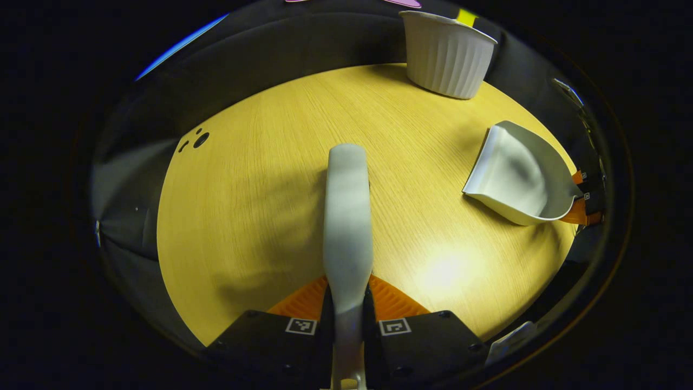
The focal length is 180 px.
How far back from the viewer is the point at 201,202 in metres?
0.196

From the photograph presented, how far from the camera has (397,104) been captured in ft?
0.777

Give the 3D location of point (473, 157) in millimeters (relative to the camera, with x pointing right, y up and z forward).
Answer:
(180, 65, 190)

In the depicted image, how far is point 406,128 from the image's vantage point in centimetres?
21.3

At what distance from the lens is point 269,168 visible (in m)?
0.203

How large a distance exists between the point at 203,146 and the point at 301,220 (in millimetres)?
296

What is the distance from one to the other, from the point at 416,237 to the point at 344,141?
156 millimetres

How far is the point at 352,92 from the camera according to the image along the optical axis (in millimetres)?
259

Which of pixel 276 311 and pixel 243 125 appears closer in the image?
pixel 276 311

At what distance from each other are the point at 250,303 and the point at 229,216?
0.123 meters

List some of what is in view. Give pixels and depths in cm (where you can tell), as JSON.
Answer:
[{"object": "small white broom", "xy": [346, 216]}, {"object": "wooden table", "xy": [260, 179], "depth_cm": 19.8}, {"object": "dustpan", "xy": [514, 176]}, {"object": "garbage bin", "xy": [446, 52]}]

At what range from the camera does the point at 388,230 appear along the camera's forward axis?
0.165 meters

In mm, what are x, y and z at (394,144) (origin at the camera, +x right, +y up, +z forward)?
(62, 77, 204)

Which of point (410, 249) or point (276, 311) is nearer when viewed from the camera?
point (276, 311)

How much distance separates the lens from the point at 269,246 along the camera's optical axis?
0.541 feet

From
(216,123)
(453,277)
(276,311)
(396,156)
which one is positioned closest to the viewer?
(276,311)

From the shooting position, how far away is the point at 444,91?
24.1cm

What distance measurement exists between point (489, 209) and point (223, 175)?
1.205 ft
